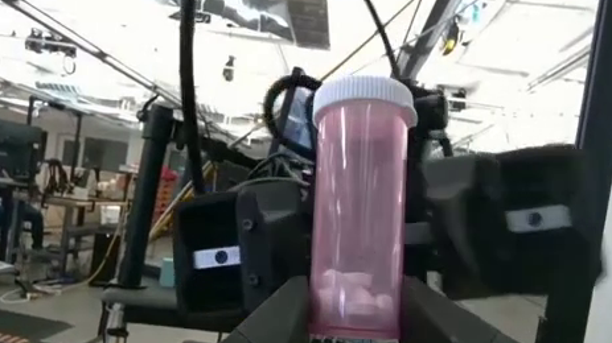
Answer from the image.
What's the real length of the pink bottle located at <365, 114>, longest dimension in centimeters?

Around 6 centimetres, longest side.

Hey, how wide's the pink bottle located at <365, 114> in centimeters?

Maybe 2 centimetres.

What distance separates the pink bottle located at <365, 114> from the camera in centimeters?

10 centimetres.

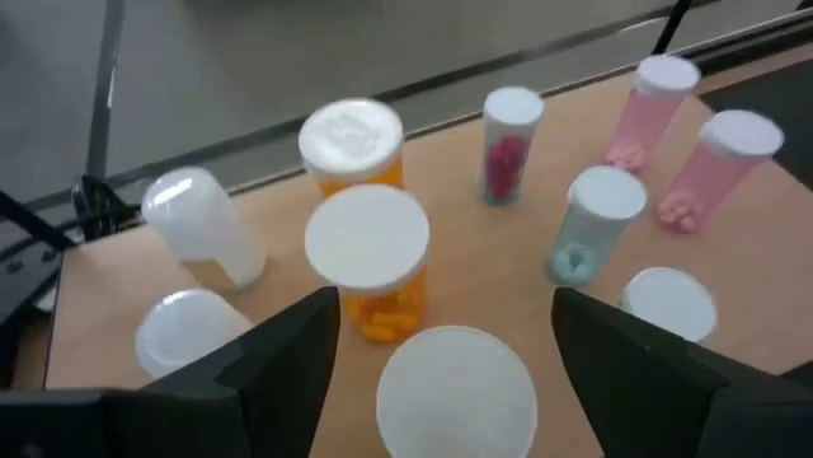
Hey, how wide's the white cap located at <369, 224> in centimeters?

Maybe 4 centimetres.

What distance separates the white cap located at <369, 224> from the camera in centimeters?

15 centimetres.

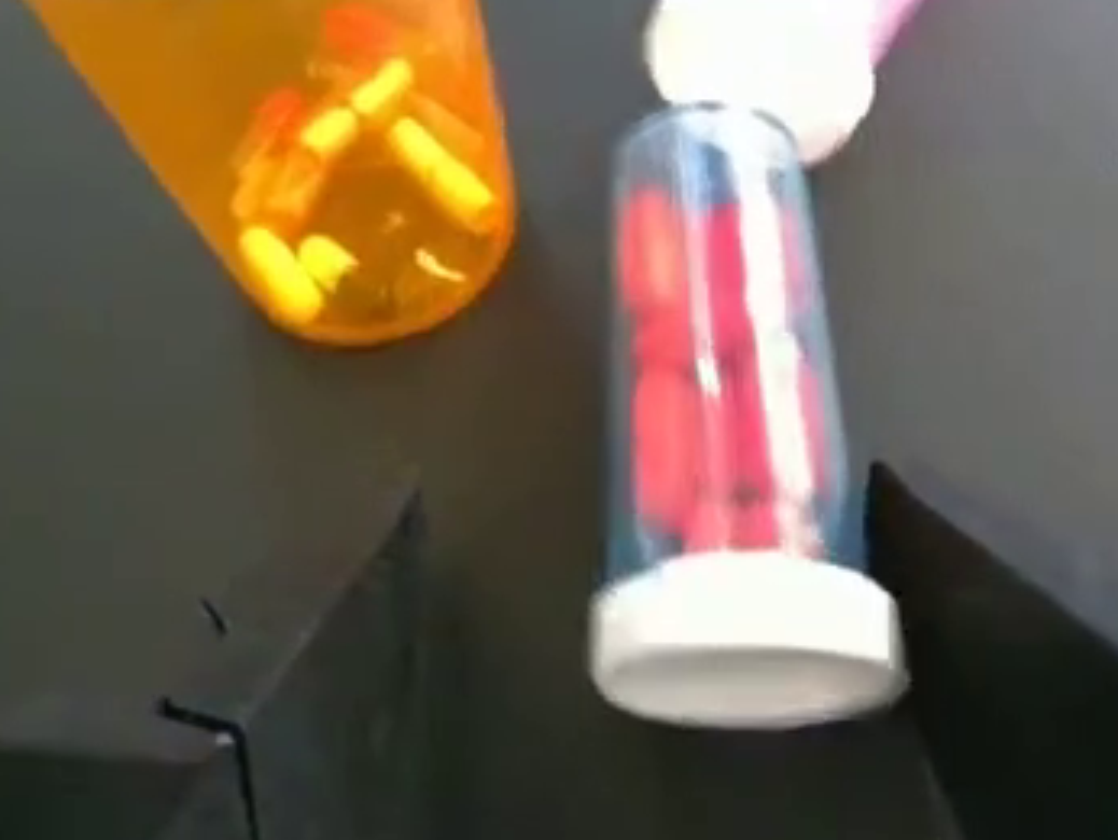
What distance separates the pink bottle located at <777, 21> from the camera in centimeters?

12 centimetres.

